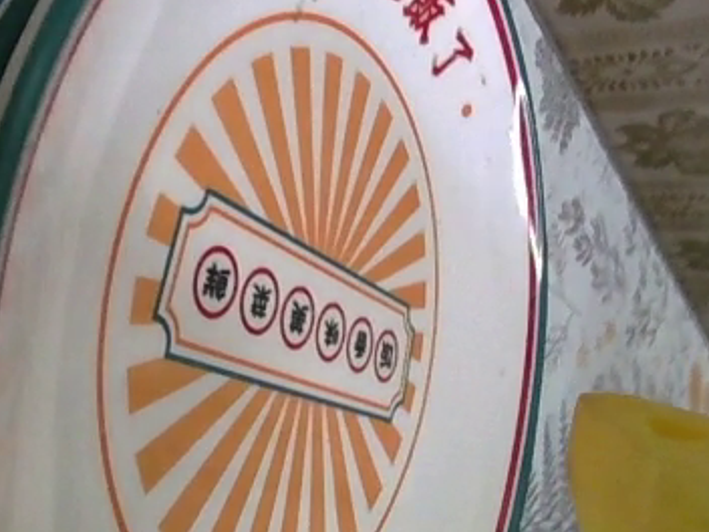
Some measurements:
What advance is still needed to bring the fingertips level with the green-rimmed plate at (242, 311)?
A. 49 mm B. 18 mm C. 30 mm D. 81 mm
A
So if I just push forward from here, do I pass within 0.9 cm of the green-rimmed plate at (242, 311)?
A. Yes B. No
B
